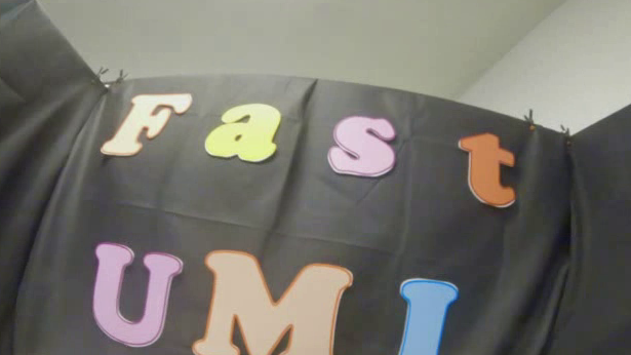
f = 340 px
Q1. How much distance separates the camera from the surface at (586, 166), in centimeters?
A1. 76.6 centimeters.

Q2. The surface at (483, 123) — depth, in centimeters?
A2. 100.3 centimeters.

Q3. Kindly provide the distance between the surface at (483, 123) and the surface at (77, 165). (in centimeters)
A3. 140.9 centimeters.

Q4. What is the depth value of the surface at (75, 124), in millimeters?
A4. 1036 millimeters.

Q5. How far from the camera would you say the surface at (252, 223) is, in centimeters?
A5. 82.5 centimeters.

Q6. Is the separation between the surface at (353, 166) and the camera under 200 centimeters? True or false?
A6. True.

